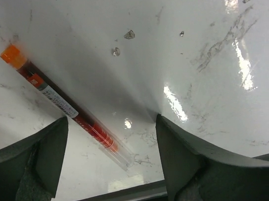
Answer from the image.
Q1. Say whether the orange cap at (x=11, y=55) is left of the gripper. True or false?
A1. True

